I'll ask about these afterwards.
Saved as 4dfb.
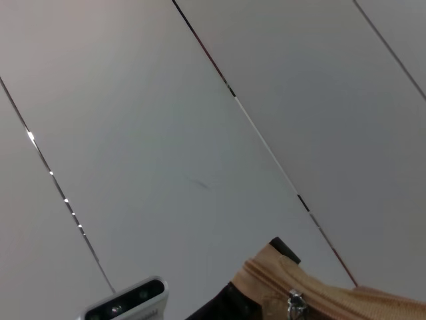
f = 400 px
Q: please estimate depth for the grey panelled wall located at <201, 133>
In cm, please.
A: 80.9 cm
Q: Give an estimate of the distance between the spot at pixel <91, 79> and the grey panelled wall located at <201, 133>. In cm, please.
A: 23.7 cm
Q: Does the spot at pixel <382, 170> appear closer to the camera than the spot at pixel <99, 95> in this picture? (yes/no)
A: yes
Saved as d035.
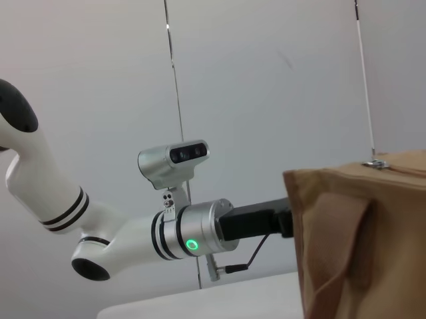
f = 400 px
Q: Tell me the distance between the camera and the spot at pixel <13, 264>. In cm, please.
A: 75.0 cm
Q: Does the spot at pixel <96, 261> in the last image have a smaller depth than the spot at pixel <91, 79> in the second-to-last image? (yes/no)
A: yes
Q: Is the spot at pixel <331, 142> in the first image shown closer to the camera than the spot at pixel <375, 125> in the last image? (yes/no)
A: yes
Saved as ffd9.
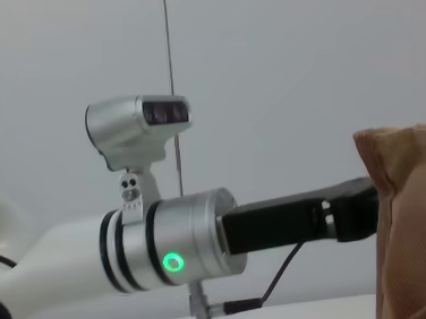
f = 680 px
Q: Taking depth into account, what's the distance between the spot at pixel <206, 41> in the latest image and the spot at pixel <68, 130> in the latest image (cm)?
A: 19.0 cm
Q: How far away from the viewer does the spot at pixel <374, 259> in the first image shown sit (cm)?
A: 73.2 cm
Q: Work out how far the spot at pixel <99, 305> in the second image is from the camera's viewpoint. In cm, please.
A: 77.4 cm
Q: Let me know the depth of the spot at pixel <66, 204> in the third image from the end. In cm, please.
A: 73.4 cm
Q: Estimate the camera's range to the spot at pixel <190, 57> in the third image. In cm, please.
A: 78.7 cm
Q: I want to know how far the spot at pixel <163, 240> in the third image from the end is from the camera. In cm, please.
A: 74.8 cm
